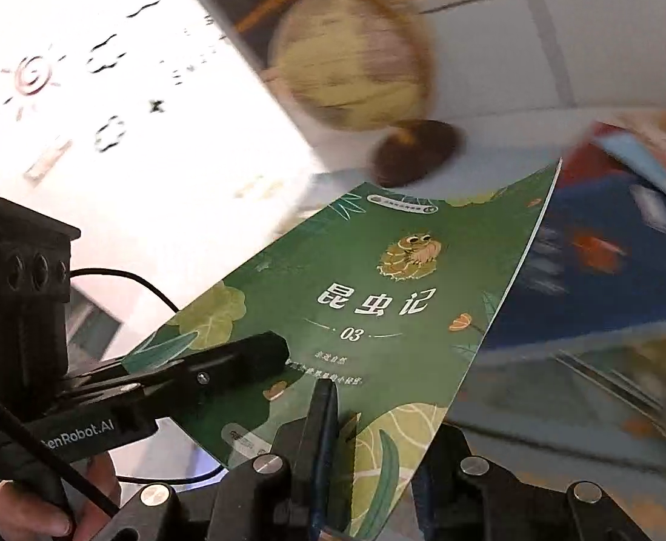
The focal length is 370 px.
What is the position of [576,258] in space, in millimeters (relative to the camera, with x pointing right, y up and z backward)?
(182, 12, -239)

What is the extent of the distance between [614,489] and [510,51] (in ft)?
1.575

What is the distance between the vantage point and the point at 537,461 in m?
0.184

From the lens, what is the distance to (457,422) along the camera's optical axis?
0.235 metres

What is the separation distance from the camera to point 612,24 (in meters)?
0.266

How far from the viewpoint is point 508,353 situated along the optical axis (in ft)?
0.802

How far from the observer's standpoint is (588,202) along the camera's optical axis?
263 millimetres

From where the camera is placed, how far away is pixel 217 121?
69.57 inches

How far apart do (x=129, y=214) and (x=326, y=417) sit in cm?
169.8

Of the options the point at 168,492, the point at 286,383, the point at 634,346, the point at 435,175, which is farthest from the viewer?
the point at 435,175

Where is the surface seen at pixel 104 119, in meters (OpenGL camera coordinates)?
(-1.033, 0.688, -1.351)

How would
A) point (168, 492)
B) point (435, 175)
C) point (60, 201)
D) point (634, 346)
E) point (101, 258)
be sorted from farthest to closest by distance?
point (101, 258), point (60, 201), point (435, 175), point (634, 346), point (168, 492)

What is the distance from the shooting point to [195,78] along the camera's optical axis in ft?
5.384

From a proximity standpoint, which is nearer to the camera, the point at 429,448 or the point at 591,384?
the point at 429,448

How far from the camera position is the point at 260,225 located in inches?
24.50

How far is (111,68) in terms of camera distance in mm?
1322

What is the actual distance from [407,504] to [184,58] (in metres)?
2.016

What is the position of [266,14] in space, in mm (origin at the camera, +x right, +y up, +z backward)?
(-121, 435, -519)

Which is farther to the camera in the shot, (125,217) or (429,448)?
(125,217)

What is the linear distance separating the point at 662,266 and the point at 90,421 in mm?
323

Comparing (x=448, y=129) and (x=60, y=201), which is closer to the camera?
(x=448, y=129)

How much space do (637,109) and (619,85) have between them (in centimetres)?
3.8

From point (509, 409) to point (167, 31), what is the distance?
206.4cm
